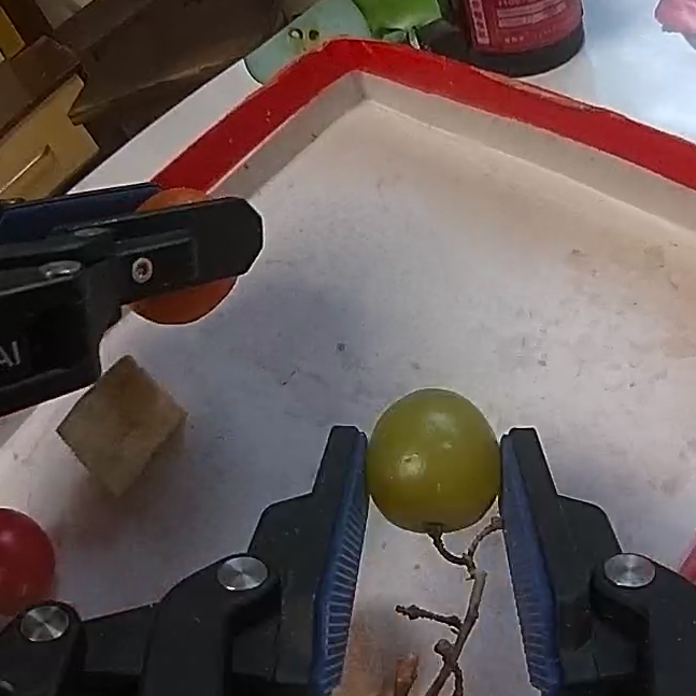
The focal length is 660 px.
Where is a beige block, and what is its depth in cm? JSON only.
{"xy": [121, 422], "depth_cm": 16.9}
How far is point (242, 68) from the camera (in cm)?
27.3
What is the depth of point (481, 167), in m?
0.223
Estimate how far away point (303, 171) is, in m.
0.246
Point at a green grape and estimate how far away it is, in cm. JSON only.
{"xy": [431, 460], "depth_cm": 11.4}
